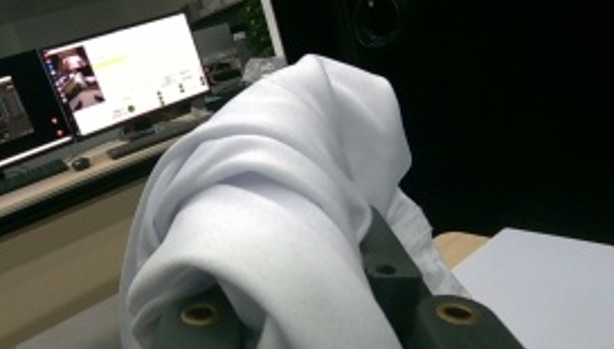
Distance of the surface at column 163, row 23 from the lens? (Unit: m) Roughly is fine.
Close to 2.00 m.
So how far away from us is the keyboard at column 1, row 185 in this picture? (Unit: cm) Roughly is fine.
167 cm from the camera.
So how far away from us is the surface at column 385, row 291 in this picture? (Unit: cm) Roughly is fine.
9 cm.
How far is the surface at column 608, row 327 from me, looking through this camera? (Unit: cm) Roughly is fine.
47 cm.
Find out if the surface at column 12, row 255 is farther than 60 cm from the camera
Yes
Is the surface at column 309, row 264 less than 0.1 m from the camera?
Yes
